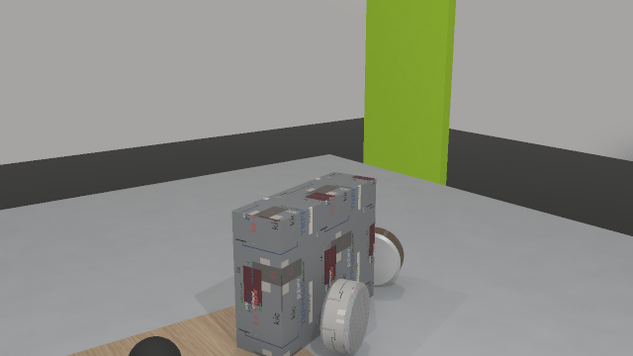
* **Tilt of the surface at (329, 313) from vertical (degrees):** 27
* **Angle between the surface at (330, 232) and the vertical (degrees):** 0
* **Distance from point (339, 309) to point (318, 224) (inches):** 4
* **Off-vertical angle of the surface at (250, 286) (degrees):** 0
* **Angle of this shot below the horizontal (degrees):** 15
